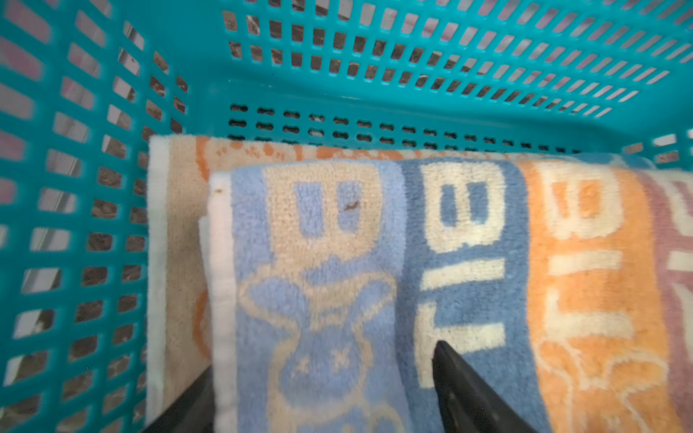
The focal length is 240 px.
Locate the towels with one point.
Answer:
(374,262)

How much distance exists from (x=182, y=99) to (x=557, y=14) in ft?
0.643

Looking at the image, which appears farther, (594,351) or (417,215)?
(594,351)

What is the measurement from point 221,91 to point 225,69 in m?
0.012

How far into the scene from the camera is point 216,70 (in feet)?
0.466

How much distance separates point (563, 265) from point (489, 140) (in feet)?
0.338

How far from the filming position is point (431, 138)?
6.61 inches

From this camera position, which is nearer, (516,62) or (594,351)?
(594,351)

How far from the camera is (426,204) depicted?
0.088 metres

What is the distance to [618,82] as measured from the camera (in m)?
0.153

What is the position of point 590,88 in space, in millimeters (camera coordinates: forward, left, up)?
(162, -170, 80)

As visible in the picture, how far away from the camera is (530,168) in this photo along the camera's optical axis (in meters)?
0.102

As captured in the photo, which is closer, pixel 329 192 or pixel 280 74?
pixel 329 192

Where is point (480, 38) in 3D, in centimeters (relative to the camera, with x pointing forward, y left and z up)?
(13.2, -7.9, 9.0)

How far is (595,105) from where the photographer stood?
0.174 m

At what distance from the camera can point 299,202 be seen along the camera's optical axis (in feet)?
0.247

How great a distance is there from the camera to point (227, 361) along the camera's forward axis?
2.71 inches

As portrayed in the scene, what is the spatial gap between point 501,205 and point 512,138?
11.5 centimetres
